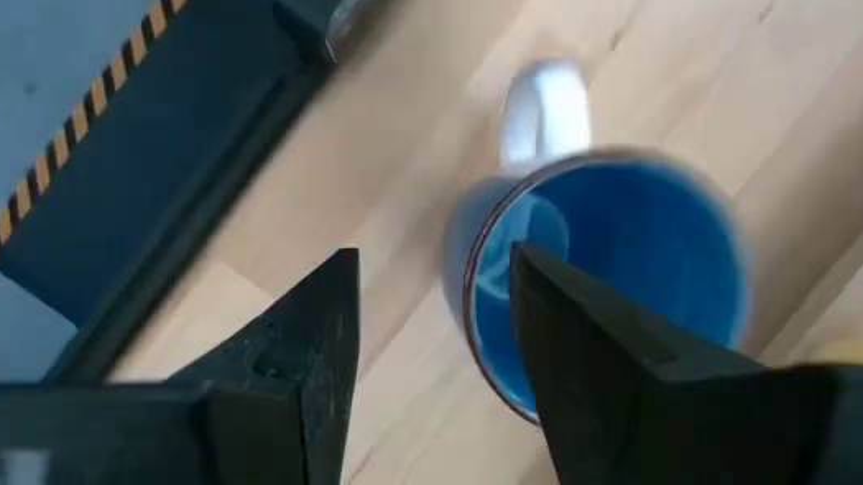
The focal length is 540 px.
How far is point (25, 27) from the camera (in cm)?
87.2
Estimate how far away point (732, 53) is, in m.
0.257
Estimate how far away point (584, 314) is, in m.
0.073
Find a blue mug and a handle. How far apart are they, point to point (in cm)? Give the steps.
Blue mug: pixel (610, 206), depth ≈ 21.1 cm
Handle: pixel (548, 106), depth ≈ 17.4 cm
Difference across the image ≈ 5.0 cm
Depth difference = 21.1 - 17.4 = 3.7 cm
Total distance = √(difference across the image² + depth difference²) = √(5.0² + 3.7²) = 6.2 cm
